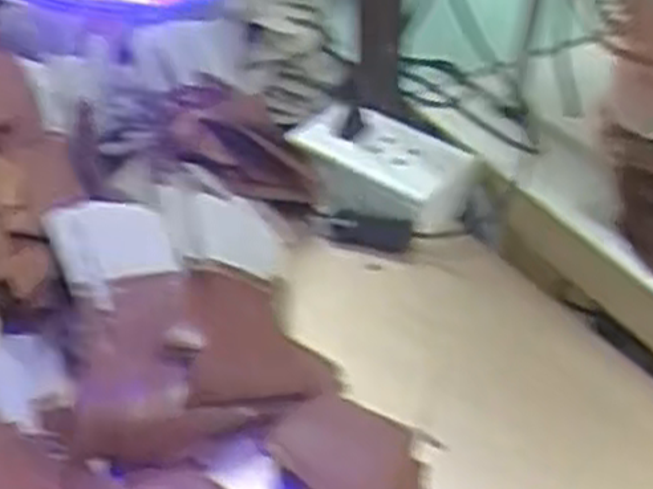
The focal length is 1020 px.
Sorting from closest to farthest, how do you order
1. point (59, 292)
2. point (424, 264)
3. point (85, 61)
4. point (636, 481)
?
point (636, 481), point (59, 292), point (424, 264), point (85, 61)

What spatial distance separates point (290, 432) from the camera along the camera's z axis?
1.796ft

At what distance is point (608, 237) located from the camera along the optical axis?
65.3 centimetres

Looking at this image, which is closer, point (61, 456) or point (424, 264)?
point (61, 456)

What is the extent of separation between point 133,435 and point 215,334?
2.76 inches

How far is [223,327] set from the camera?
573 millimetres

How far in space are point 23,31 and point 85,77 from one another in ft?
0.17

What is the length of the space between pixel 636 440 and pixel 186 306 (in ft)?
0.86

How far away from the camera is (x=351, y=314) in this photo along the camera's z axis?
2.137 ft

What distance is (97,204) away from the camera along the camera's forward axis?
0.61 metres

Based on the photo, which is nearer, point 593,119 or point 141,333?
point 141,333

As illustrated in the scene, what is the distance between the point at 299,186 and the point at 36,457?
0.25 meters

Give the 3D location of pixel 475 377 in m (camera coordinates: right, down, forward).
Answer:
(0.088, 0.078, 0.593)

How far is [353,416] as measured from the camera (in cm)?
54.9

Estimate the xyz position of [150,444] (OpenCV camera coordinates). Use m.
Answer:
(-0.094, 0.108, 0.548)

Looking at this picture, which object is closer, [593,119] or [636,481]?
[636,481]

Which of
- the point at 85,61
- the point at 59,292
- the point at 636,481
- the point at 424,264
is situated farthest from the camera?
the point at 85,61

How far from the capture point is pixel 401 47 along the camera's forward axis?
78.6 cm

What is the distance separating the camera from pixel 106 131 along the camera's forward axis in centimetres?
74.3

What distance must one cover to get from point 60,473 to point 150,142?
0.876 ft

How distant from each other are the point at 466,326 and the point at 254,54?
0.28m

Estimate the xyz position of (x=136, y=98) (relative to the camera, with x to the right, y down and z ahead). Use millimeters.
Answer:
(-134, -102, 740)

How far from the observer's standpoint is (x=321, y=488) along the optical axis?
51.6 centimetres
